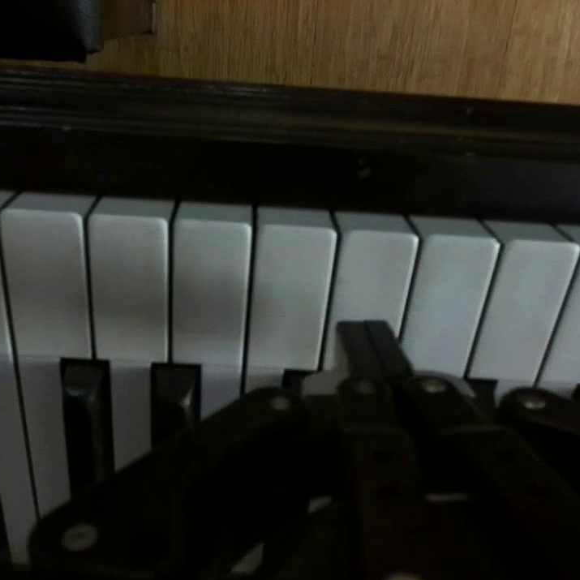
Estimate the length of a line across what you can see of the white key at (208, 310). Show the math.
True size ≈ 2.2 cm
Edges: (172, 308), (245, 312)
Apparent size = √((245 - 172)² + (312 - 308)²) = 73 px
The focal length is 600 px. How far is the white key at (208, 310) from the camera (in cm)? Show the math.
Depth = focal length · true size / apparent size = 600 · 2.2 / 73 = 18.1 cm
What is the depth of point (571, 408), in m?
0.118
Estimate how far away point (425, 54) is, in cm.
83.5
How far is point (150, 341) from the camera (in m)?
0.182
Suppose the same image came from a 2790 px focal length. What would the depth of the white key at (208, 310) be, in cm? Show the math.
Depth = focal length · true size / apparent size = 2790 · 2.2 / 73 = 84.1 cm
